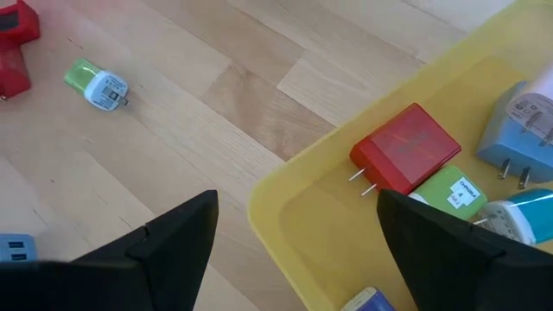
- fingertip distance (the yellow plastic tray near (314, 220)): 10.0 centimeters
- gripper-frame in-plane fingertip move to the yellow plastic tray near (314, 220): right: 1.6 centimeters / down: 6.0 centimeters
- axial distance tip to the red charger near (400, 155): 7.6 centimeters
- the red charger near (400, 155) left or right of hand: right
